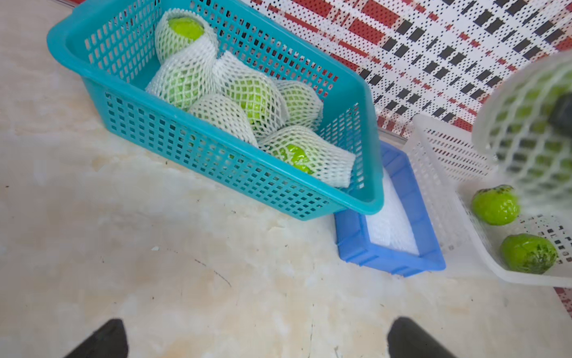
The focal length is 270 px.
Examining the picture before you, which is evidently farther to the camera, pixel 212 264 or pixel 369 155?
pixel 369 155

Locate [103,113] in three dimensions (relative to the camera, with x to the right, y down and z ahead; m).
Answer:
(-0.191, -0.064, 0.265)

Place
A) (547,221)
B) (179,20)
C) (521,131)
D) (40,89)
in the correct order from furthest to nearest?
1. (547,221)
2. (179,20)
3. (40,89)
4. (521,131)

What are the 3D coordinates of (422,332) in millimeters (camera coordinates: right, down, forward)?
(42, 45, 91)

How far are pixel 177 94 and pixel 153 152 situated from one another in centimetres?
7.2

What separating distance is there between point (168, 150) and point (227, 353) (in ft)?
0.67

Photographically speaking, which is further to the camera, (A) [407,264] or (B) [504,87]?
(A) [407,264]

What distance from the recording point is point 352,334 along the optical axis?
1.072 feet

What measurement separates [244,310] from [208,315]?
3.8 centimetres

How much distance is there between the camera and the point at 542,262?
0.52m

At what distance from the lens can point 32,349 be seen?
182 mm

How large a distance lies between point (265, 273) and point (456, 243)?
262 millimetres

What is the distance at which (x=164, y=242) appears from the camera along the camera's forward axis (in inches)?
10.62

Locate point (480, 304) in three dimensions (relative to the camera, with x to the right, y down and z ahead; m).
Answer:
(0.310, 0.189, 0.476)

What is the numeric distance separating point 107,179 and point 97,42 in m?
0.13

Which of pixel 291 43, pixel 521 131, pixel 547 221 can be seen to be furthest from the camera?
pixel 547 221

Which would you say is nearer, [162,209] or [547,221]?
[162,209]

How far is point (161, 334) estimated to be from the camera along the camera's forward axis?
22.9 centimetres

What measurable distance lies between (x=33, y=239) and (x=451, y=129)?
0.62 m

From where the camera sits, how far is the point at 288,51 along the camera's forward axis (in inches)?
16.92

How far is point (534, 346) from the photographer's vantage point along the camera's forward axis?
486 mm

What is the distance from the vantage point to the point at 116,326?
8.5cm

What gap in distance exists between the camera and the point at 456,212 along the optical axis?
1.259 feet
